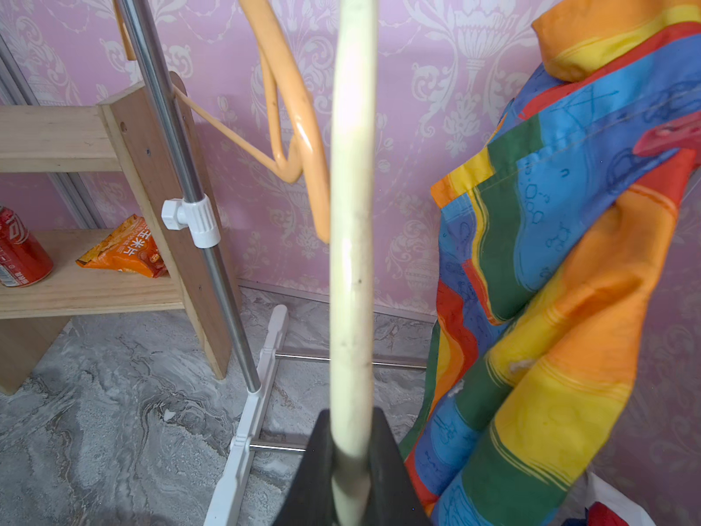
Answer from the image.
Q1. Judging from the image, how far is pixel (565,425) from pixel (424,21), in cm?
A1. Approximately 47.0 cm.

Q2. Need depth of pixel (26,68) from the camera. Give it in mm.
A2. I'd say 577 mm.

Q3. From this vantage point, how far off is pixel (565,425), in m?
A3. 0.141 m, roughly.

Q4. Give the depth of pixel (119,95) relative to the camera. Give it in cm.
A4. The depth is 30.4 cm.

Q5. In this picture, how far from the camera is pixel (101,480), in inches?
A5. Somewhere near 18.4 in.

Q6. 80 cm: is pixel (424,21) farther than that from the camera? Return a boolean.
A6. false

